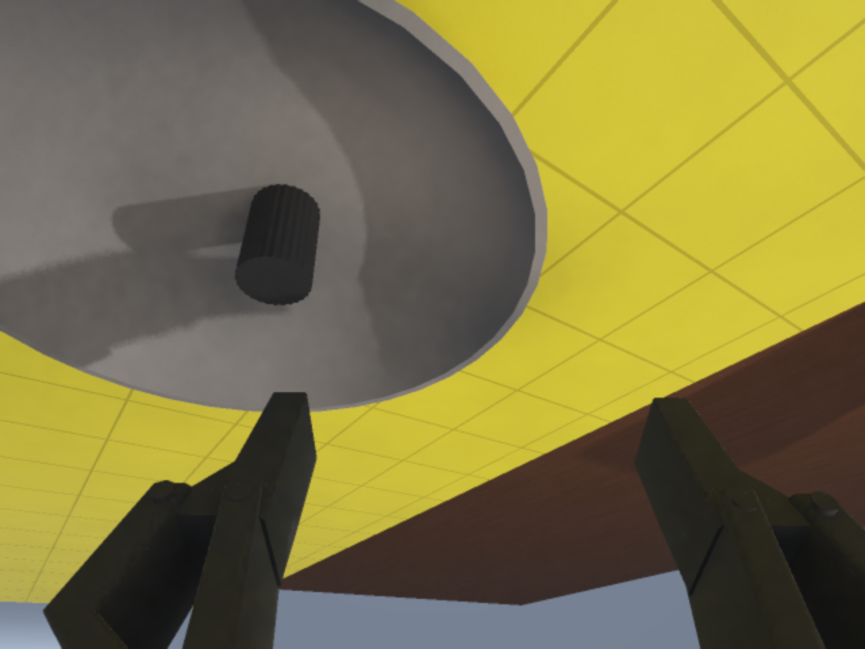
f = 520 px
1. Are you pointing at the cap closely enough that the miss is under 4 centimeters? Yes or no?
No
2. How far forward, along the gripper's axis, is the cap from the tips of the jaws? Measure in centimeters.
2.7 centimeters
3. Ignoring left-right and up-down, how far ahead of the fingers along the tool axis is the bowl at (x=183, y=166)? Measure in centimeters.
4.5 centimeters
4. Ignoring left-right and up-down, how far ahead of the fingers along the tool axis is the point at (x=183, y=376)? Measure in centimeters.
4.9 centimeters
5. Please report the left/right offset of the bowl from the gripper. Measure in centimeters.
Left: 8.2 centimeters
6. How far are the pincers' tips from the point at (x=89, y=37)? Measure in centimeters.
12.5 centimeters
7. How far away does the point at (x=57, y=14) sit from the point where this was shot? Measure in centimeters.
10.2 centimeters
